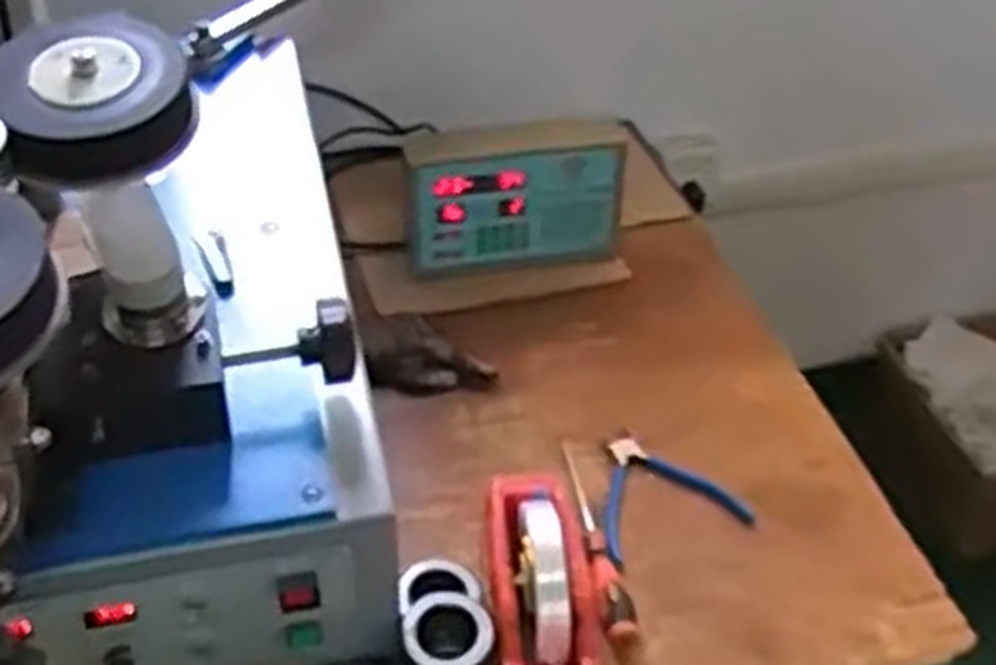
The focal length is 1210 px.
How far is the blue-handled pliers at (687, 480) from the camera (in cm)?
107.3
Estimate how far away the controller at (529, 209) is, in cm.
129.1
